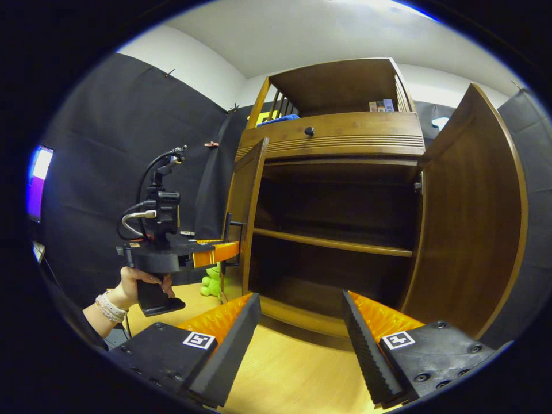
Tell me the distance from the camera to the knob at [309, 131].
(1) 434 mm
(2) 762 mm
(1) 434 mm
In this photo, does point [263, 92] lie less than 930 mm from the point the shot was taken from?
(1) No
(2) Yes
(2) Yes
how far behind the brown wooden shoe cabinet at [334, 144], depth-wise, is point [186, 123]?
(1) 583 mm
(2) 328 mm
(1) 583 mm
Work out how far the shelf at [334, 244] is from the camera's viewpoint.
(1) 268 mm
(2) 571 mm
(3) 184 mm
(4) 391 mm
(4) 391 mm
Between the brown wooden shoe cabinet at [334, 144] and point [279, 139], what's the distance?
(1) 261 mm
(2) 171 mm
(2) 171 mm
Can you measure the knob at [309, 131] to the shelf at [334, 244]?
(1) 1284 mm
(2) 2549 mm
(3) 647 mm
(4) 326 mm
(4) 326 mm
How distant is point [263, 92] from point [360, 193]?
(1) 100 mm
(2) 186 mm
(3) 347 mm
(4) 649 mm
(4) 649 mm
